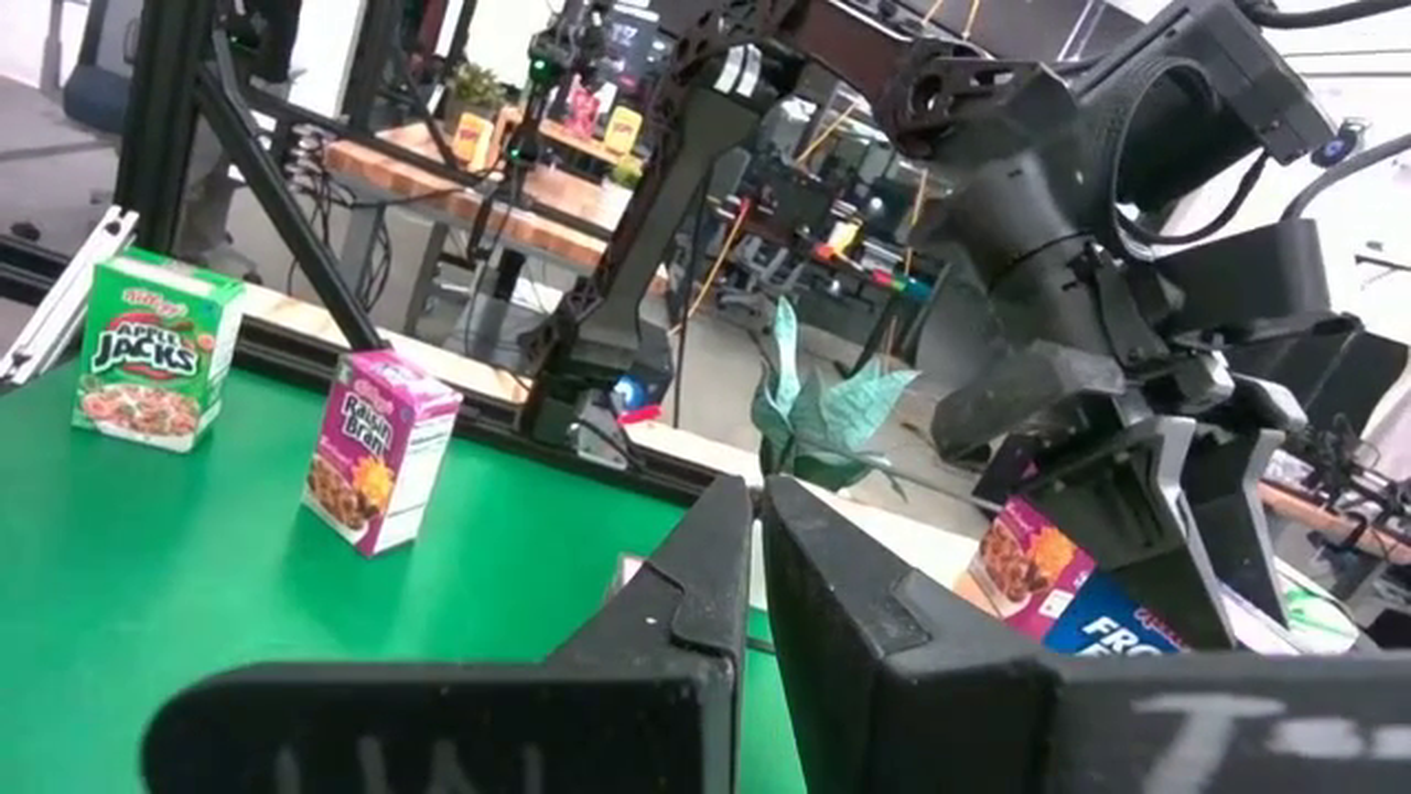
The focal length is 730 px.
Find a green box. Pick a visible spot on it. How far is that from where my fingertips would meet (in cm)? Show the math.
Where the fingertips would meet: at (774, 517), depth: about 10.9 cm
Green box: at (164, 305), depth: about 47.0 cm
Forward = object depth - fingertip depth = 47.0 - 10.9 = 36.1 cm
Right of the fingertips: about -36.6 cm
Down from the fingertips: about -7.7 cm
Distance = sqrt(forward^2 + right^2 + down^2) = sqrt(36.1^2 + (-36.6)^2 + (-7.7)^2) = 52.0 cm
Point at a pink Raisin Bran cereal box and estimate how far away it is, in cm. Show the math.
Position in the image: (389, 417)
Opposite edges: (350, 541), (407, 360)
Apparent span = sqrt((407 - 350)^2 + (541 - 360)^2) = 190 px
Actual span: about 12.8 cm
Depth = focal length * actual span / apparent span = 730 * 12.8 / 190 = 49.2 cm
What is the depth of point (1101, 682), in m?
0.036
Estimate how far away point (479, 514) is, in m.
0.581
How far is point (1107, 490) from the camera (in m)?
0.252
